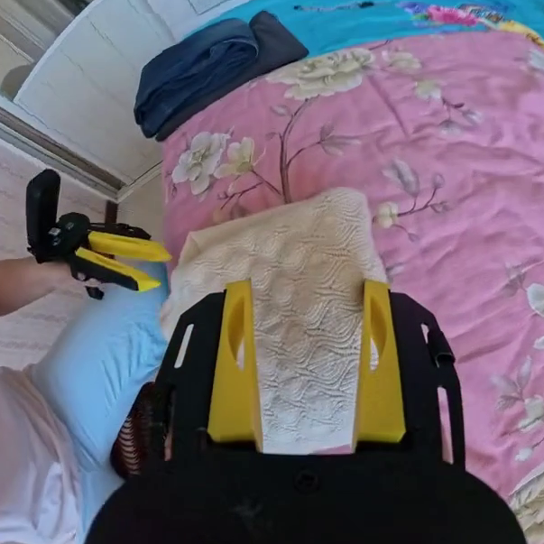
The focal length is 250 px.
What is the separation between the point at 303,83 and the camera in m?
0.431

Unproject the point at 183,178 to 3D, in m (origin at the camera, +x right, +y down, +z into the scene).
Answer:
(-0.185, -0.191, 0.491)

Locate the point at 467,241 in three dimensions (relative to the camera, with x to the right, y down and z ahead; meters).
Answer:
(0.243, -0.041, 0.255)

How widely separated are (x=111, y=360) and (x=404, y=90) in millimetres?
774

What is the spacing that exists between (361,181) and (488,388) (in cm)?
32.4

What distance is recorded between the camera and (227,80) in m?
0.496

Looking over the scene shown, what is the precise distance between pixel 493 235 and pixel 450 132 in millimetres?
184

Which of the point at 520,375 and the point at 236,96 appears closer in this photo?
the point at 520,375

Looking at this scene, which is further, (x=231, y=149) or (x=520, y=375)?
(x=231, y=149)

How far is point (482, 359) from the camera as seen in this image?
0.225 m

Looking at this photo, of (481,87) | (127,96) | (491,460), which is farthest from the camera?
(127,96)

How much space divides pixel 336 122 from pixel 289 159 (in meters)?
0.107

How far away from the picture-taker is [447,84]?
0.312m

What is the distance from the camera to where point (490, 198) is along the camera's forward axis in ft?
0.824

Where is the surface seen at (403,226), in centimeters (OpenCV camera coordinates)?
(16.5, -5.9, 29.0)

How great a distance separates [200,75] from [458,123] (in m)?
0.541

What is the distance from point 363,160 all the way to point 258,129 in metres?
0.208

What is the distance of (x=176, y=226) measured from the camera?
47.8 centimetres

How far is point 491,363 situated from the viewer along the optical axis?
22.0cm

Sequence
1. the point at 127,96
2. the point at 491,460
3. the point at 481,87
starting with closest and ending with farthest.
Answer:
1. the point at 491,460
2. the point at 481,87
3. the point at 127,96

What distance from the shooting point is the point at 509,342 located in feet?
0.708

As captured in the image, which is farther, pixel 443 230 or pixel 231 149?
pixel 231 149

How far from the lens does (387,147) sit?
33.2 centimetres
